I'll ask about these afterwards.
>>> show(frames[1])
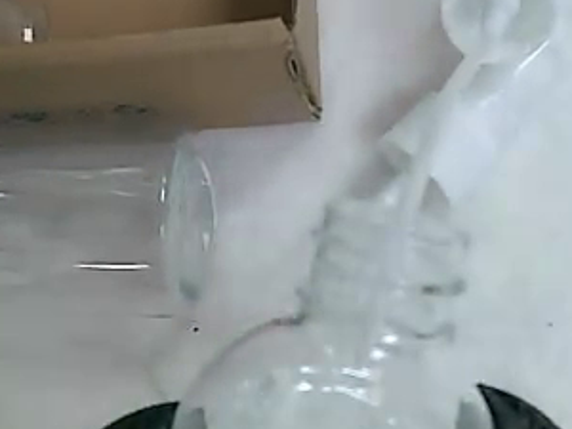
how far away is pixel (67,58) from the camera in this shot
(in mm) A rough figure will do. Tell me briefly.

It's roughly 168 millimetres from the lens.

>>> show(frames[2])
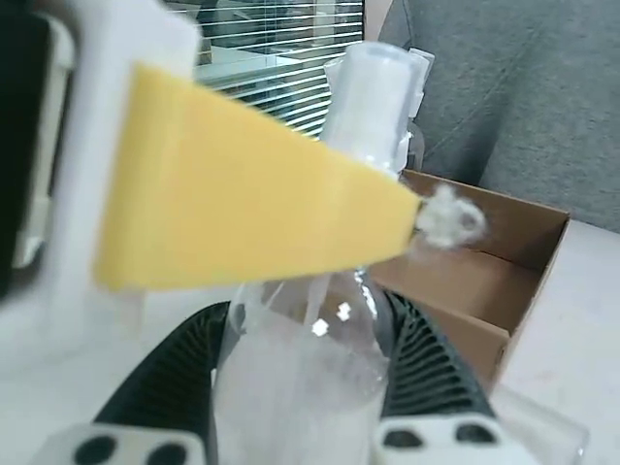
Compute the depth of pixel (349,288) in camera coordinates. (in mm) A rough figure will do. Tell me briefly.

Estimated at 109 millimetres.

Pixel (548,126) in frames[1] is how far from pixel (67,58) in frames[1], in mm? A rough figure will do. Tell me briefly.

About 109 millimetres apart.

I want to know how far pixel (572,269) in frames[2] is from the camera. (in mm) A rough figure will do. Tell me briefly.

I'd say 329 millimetres.

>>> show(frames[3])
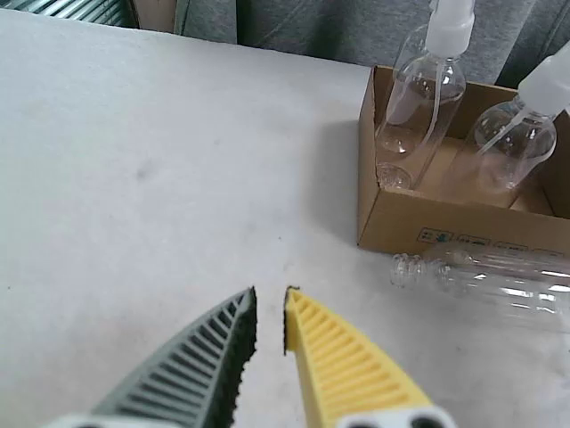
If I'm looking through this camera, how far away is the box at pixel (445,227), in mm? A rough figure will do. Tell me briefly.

Estimated at 233 millimetres.

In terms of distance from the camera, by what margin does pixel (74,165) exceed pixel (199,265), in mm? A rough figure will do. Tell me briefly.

That's about 44 millimetres.

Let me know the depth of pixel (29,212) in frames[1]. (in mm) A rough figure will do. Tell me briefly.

219 millimetres, roughly.

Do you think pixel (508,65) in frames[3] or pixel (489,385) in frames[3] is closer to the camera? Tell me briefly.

Looks like pixel (489,385) in frames[3].

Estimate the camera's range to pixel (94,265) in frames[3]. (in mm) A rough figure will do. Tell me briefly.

Approximately 225 millimetres.

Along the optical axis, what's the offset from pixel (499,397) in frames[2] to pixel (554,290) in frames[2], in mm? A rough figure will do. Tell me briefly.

By about 79 millimetres.

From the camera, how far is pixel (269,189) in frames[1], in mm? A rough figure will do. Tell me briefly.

The depth is 210 millimetres.

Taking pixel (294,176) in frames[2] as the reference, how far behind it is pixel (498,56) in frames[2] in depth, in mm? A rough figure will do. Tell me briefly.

Around 352 millimetres, I think.

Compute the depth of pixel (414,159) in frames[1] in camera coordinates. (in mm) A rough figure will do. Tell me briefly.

Roughly 191 millimetres from the viewpoint.

